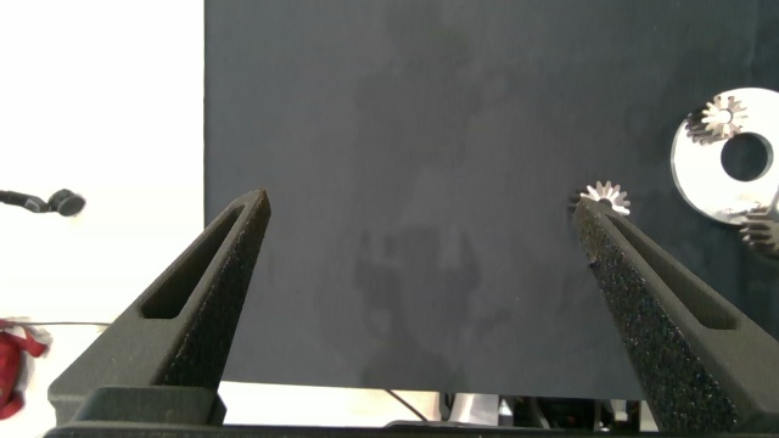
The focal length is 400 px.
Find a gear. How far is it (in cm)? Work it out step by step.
Position in the image: (715, 122)
Edges: (706, 106), (727, 137)
Span in the image = √((727 − 706)² + (137 − 106)²) = 37 px
Actual span ≈ 3.6 cm
Depth = focal length × actual span ÷ span in the image = 400 × 3.6 ÷ 37 = 38.9 cm
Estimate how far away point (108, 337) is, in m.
0.07
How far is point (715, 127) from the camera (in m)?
0.38
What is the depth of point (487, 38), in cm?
42.9
